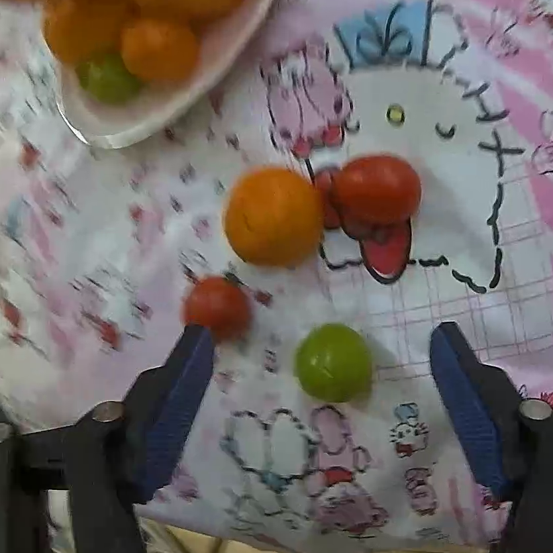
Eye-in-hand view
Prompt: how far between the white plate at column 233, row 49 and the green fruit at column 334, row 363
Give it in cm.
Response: approximately 15.4 cm

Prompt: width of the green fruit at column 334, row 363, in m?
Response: approximately 0.033 m

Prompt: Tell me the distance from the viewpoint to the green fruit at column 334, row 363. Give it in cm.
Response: approximately 15.3 cm

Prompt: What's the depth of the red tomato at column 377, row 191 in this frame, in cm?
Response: approximately 15.8 cm

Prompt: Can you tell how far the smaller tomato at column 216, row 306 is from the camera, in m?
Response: approximately 0.180 m

